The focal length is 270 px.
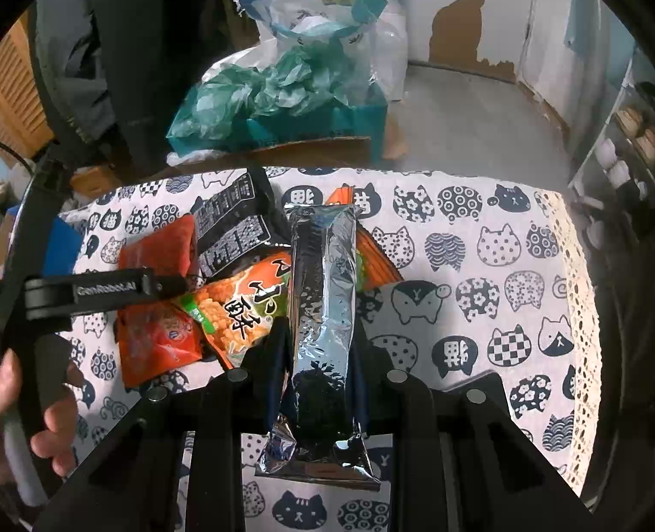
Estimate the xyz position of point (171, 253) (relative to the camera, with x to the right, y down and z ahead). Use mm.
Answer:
(-144, -11, 214)

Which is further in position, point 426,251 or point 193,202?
point 193,202

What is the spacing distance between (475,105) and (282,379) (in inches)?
49.79

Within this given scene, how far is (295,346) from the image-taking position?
9.8 centimetres

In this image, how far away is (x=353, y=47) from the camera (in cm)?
22.7

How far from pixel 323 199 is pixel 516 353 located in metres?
0.212

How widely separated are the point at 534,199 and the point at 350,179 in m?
0.184

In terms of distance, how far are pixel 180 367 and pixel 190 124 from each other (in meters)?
0.325

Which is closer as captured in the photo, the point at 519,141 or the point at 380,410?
the point at 380,410

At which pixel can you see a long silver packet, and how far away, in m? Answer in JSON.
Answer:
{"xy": [325, 291], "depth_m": 0.108}

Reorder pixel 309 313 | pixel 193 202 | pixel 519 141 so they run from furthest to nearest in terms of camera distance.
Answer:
pixel 519 141
pixel 193 202
pixel 309 313

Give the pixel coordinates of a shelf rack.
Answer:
(630, 154)

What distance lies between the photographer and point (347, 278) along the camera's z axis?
11.1 cm

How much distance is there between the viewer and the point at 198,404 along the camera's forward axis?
0.225 ft

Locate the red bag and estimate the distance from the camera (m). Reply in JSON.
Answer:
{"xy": [157, 334], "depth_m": 0.177}

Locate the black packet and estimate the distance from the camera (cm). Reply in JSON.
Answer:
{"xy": [230, 235], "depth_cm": 18.3}

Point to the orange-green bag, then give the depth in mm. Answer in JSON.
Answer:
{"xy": [239, 309], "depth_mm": 156}

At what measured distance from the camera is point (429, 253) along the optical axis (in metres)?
0.210

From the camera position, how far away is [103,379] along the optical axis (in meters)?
0.183

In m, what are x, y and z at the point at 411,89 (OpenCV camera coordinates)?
(0.376, -0.769, 0.937)

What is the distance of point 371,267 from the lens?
183 millimetres

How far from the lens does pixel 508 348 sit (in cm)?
17.0
